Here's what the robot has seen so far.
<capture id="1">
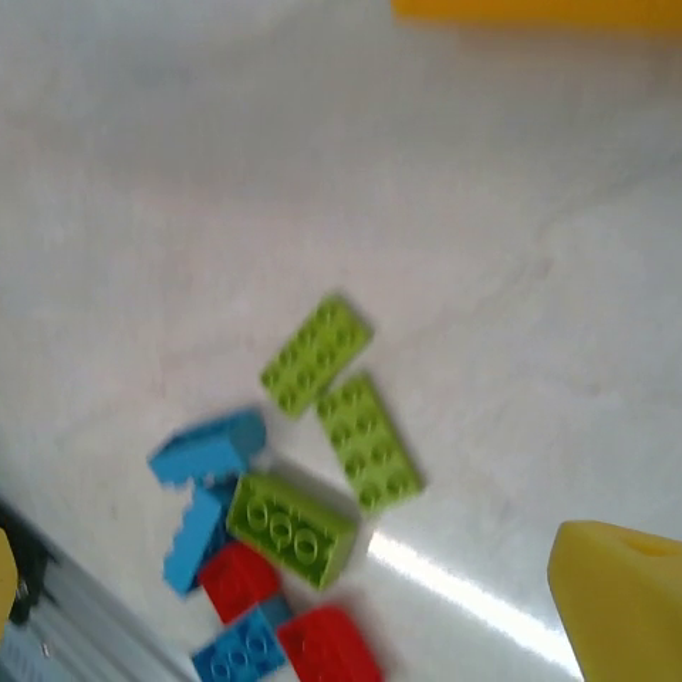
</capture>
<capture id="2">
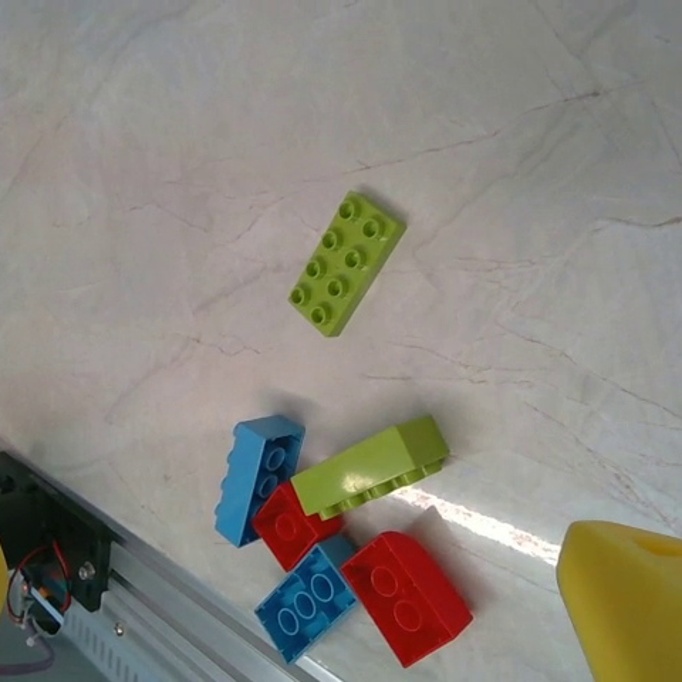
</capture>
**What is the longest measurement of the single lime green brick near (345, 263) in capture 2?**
~6.3 cm

